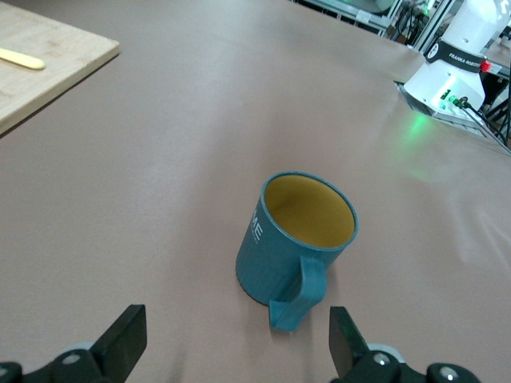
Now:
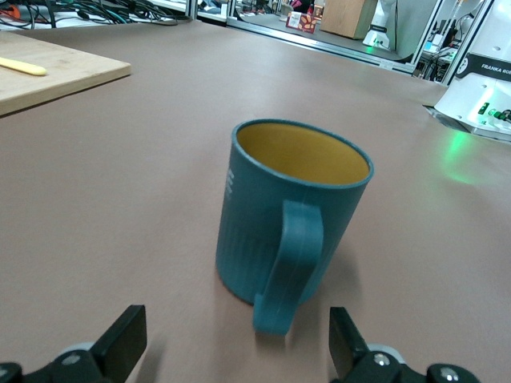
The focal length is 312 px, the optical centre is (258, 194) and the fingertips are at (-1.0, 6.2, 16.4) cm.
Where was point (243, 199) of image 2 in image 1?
[269, 248]
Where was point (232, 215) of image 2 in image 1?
[257, 251]
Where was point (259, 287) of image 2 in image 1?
[274, 296]
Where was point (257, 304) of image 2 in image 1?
[272, 308]
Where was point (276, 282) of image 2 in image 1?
[293, 307]
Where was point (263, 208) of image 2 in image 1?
[285, 257]
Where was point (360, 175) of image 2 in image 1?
[350, 232]
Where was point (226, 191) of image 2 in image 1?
[253, 234]
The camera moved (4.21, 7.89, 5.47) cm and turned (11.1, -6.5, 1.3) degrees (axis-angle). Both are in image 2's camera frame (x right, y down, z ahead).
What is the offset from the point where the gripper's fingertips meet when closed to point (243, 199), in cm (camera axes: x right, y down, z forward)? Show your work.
Same point in image 1: (269, 248)
Lens distortion: small
With the camera's turn undone = (269, 248) rotated by (-11.1, 6.5, -1.3) degrees = (308, 314)
Shift in y = 314 - 199 = 115 px
Pixels from centre = 314 - 194 = 120 px
Depth = (focal length * move down - pixels from centre * move ahead) / shift = (312 * 7.89 - 120 * 5.47) / 115 = (2461.68 - 656.4) / 115 = 1805.28 / 115 = 15.7 cm
Right of the camera = (x - centre x) * depth / focal length = (243 - 258) * 15.7 / 312 = -0.8 cm
Down from the camera = (y - centre y) * depth / focal length = (199 - 194) * 15.7 / 312 = 0.3 cm
Offset = (right, down, depth) - fingertips = (-0.8, 0.3, 15.7) - (-1.0, 6.2, 16.4) = (0.2, -5.9, -0.7) cm
Between the fingers? no
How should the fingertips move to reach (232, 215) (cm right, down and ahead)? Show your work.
Same point in image 1: (257, 251)
Lens distortion: small
With the camera's turn undone = (257, 251) rotated by (-11.1, 6.5, -1.3) degrees = (296, 317)
Shift in y = 317 - 215 = 102 px
Pixels from centre = 317 - 194 = 123 px
Depth = (focal length * move down - pixels from centre * move ahead) / shift = (312 * 7.89 - 123 * 5.47) / 102 = (2461.68 - 672.81) / 102 = 1788.87 / 102 = 17.5 cm
Right of the camera = (x - centre x) * depth / focal length = (232 - 258) * 17.5 / 312 = -1.5 cm
Down from the camera = (y - centre y) * depth / focal length = (215 - 194) * 17.5 / 312 = 1.2 cm
Offset = (right, down, depth) - fingertips = (-1.5, 1.2, 17.5) - (-1.0, 6.2, 16.4) = (-0.5, -5.0, 1.1) cm
Between the fingers? no
